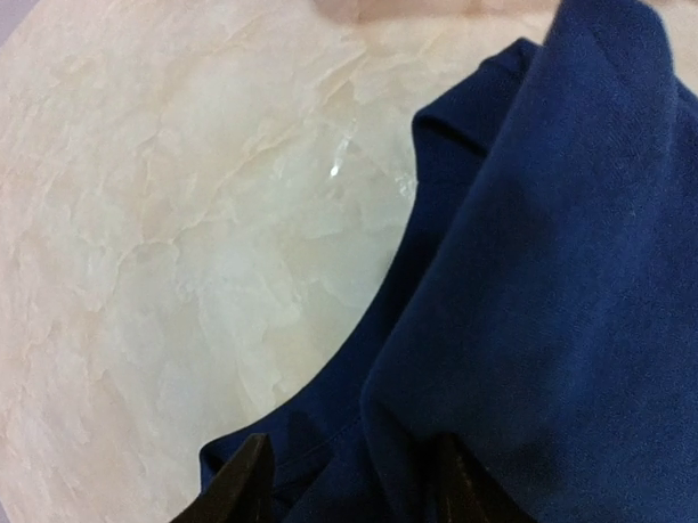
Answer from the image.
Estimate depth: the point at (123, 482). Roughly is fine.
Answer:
14 cm
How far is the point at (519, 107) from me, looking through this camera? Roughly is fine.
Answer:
10 cm
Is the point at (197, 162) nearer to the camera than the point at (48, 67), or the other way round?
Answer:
the point at (197, 162)
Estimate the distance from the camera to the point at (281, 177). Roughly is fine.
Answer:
12 cm
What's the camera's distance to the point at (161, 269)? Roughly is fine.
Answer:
14 cm
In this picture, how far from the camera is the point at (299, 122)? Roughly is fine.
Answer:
12 cm
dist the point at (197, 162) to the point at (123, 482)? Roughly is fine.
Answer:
15 cm
